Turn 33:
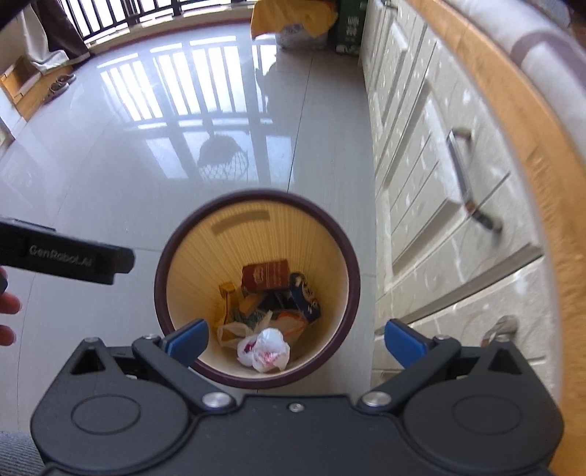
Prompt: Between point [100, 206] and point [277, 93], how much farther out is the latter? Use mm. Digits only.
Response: 187

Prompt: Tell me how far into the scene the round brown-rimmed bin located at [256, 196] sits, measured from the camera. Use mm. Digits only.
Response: 355

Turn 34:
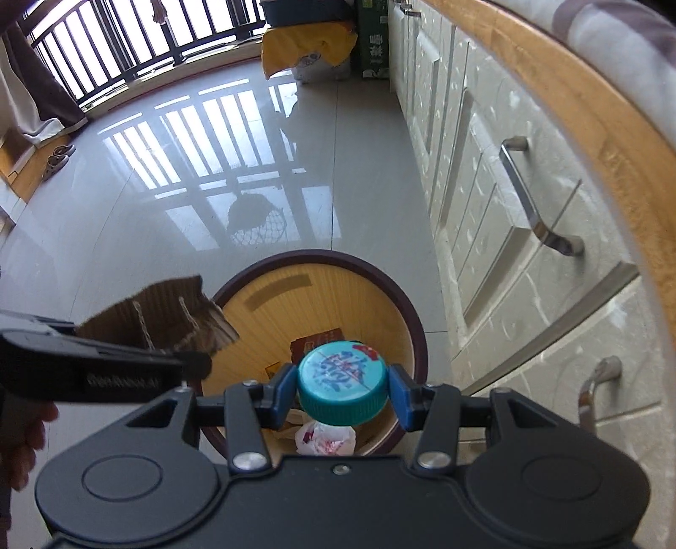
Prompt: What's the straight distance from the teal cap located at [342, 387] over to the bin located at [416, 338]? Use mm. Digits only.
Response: 177

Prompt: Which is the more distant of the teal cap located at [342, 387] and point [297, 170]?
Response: point [297, 170]

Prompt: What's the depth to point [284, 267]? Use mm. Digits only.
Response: 358

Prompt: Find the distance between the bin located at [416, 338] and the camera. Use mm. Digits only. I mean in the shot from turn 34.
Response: 293

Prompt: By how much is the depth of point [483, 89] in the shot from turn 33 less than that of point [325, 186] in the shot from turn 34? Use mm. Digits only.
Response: 635

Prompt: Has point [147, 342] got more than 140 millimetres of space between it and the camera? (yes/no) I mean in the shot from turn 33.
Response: no

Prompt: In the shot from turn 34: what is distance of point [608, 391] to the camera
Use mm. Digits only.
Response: 105

